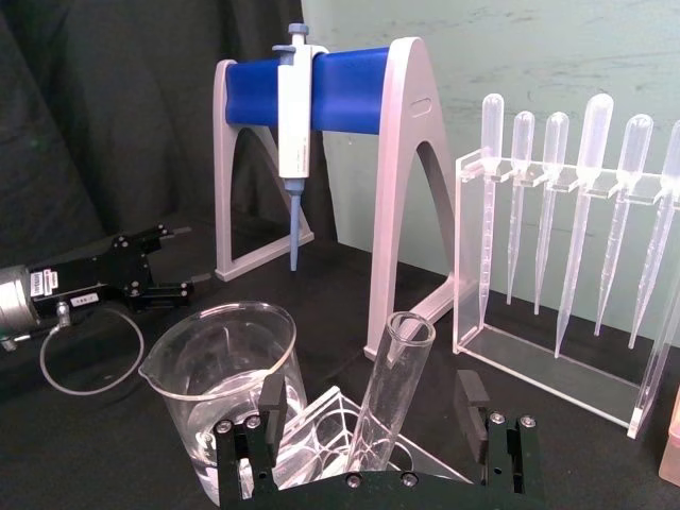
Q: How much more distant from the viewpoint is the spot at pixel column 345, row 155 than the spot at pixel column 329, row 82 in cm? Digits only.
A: 58.4
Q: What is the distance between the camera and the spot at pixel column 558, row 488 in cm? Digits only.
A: 28.2
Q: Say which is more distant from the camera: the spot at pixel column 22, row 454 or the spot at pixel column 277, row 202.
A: spot at pixel column 277, row 202
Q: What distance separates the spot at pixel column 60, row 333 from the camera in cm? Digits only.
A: 50.5
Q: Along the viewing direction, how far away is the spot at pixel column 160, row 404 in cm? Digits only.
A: 38.8
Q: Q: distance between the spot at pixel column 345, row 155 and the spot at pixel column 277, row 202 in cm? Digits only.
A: 19.5
